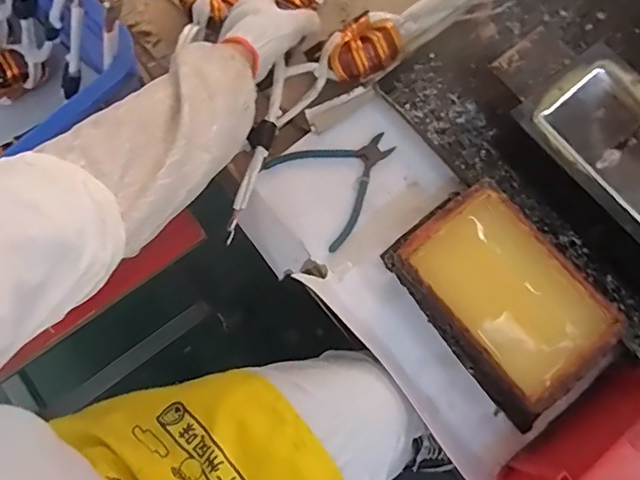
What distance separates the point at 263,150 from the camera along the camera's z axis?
59.4cm

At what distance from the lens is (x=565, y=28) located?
671 mm

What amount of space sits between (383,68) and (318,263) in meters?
0.238

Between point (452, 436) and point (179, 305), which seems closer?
point (452, 436)

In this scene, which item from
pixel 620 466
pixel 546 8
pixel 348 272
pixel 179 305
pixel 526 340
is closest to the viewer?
pixel 620 466

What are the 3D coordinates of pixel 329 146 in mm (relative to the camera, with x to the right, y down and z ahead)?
(11, -110, 626)

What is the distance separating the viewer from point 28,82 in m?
0.659

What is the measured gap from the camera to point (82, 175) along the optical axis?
34.2 cm

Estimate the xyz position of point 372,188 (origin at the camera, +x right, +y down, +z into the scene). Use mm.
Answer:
(60, -59, 613)

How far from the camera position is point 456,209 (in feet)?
1.765

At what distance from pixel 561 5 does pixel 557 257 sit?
0.359 metres

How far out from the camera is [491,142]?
628mm

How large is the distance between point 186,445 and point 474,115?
1.580 feet

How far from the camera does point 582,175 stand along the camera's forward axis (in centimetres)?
52.9

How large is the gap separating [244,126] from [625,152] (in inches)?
15.22

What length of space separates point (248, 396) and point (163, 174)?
23.3 cm

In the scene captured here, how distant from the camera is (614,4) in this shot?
688mm

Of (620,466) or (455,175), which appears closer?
(620,466)

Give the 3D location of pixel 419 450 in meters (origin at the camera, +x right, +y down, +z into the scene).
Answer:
(0.162, 0.342, 0.864)

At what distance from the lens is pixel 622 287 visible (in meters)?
0.577

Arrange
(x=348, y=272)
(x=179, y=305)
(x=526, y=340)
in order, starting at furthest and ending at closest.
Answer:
(x=179, y=305) > (x=348, y=272) > (x=526, y=340)

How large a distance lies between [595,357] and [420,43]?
0.398 meters
